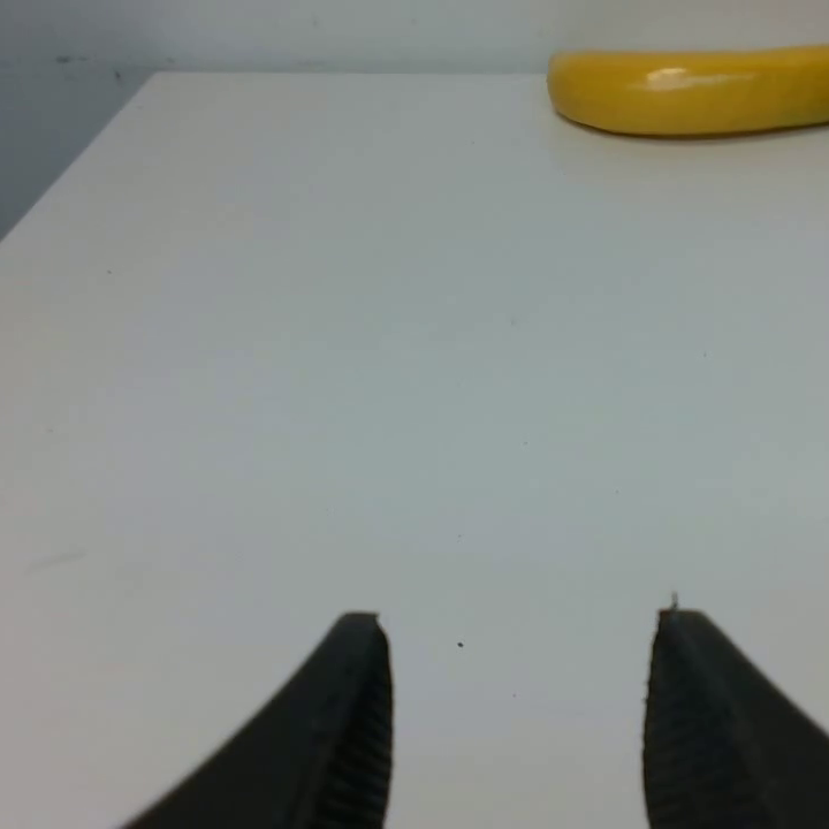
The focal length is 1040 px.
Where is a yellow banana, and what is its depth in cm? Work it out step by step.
Location: (638, 93)
Endpoints: (729, 51), (731, 132)
Apparent size = √((731 - 729)² + (132 - 51)²) = 81 px
Actual size ≈ 3.5 cm
Distance from the camera = focal length · actual size / apparent size = 1040 · 3.5 / 81 = 44.9 cm
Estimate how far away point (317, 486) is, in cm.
32.5
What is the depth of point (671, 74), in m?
0.470
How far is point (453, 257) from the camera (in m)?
0.421
